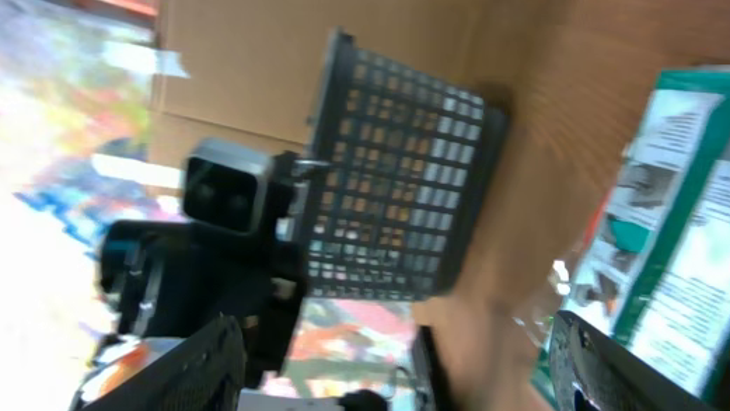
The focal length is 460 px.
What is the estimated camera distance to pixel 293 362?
1.359 meters

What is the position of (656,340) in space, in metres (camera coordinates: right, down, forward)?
(0.202, 0.093, 0.306)

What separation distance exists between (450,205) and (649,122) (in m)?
0.355

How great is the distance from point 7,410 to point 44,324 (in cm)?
33.5

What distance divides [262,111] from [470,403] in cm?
68.3

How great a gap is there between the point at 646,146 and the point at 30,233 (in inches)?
49.15

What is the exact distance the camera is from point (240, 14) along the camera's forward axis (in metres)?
0.876

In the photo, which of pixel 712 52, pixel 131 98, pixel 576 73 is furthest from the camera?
pixel 131 98

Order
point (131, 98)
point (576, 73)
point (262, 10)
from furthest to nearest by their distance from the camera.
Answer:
point (131, 98), point (262, 10), point (576, 73)

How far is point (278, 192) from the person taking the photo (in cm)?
24.6

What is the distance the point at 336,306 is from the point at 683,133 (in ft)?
3.445

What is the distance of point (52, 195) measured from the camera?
1049mm

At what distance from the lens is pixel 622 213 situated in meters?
0.361

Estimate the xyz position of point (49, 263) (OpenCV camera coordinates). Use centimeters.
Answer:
(-75.7, 13.7, 113.3)

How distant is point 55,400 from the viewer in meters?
1.329

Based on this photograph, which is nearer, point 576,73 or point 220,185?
point 220,185

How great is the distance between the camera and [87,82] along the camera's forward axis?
3.066 feet

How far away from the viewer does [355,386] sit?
140.8 cm

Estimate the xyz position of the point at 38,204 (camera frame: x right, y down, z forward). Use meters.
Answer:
(-0.734, -0.004, 1.056)

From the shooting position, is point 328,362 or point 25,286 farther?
point 328,362

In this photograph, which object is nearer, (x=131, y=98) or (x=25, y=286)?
(x=131, y=98)

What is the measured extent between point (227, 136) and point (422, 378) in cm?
63.0

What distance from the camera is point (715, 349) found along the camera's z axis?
0.272 metres
